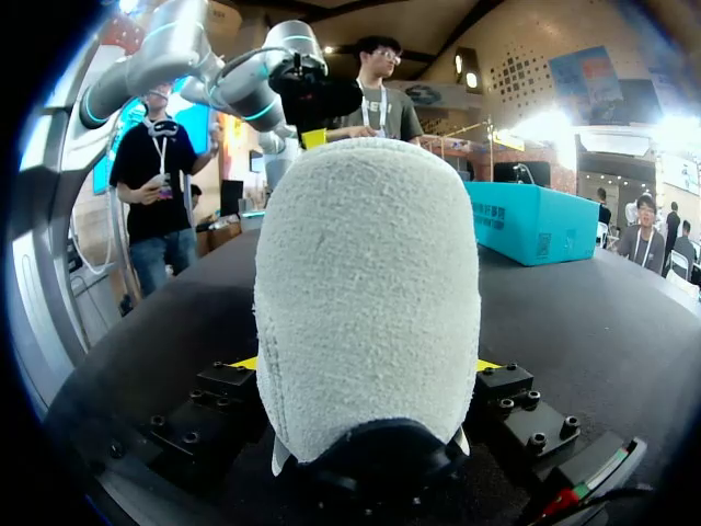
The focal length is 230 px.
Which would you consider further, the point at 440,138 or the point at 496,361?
the point at 440,138

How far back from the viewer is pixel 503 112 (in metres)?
4.09

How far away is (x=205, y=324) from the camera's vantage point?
0.645 feet

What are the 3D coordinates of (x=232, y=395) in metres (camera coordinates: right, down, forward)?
(-0.047, 0.044, 0.062)

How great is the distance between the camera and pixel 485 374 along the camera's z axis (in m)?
0.07

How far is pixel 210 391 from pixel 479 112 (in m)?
6.96

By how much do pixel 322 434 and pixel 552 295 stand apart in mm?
319

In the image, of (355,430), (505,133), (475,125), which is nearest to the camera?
(355,430)

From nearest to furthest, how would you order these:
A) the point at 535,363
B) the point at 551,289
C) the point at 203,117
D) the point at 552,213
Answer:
the point at 535,363 < the point at 551,289 < the point at 552,213 < the point at 203,117

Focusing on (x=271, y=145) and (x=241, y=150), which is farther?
(x=241, y=150)

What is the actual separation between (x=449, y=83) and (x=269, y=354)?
6.92 metres

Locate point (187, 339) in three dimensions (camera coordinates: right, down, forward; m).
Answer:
(-0.176, 0.069, 0.170)

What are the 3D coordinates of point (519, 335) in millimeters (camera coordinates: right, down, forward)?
(139, 60, 170)

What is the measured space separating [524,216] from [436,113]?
6.50 metres

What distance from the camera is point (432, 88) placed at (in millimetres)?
4477

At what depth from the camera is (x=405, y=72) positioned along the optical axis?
4210mm

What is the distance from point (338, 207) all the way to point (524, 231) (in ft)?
1.33

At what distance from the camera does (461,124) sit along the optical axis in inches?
194.10

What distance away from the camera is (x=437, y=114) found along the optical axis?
5.04 metres

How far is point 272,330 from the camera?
0.05 metres

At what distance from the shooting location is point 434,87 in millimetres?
4454

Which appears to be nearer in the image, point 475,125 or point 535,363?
point 535,363

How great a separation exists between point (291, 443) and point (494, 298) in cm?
25.9
